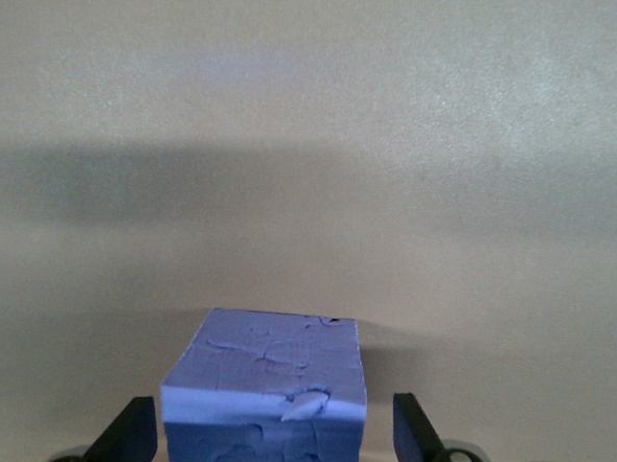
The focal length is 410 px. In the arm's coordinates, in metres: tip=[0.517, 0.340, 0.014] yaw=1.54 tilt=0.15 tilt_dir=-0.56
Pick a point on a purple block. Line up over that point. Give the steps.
Purple block: pixel (264, 394)
Going straight down, the gripper lands at: (275, 399)
Error right in the image ≈ 0.003 m
Error up in the image ≈ 0.029 m
Image right, in the arm's axes = (cos(yaw), sin(yaw)) = (cos(1.54), sin(1.54)) = (0.031, 1.000)
Image up, in the arm's axes = (-sin(yaw), cos(yaw)) = (-1.000, 0.031)
Move = error right × image right + error up × image up = 0.003 × (0.031, 1.000) + 0.029 × (-1.000, 0.031) = (-0.029, 0.004) m
Target = tip + move = (0.517, 0.340) + (-0.029, 0.004) = (0.488, 0.344) m
Distance to move = √((-0.029)² + 0.004²) = 0.029 m
Lined up before the move (within 0.02 m)? 0.029 ≥ 0.02, so no
